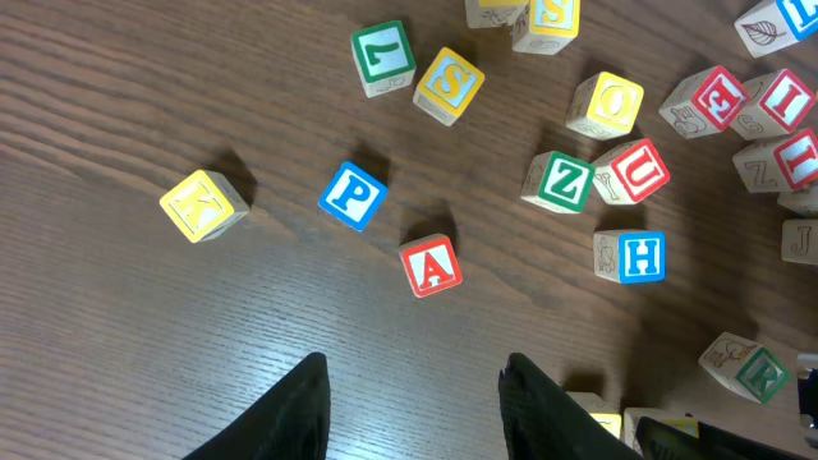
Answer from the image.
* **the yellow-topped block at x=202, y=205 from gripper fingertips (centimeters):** 18.2
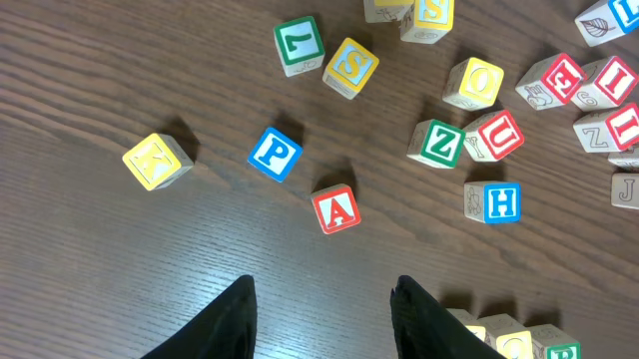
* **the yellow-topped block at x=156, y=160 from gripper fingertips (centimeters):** 18.0
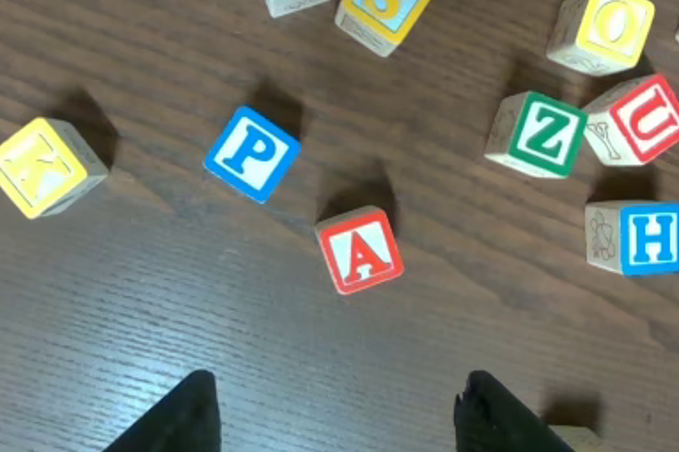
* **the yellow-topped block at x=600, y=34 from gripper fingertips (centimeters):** 21.8
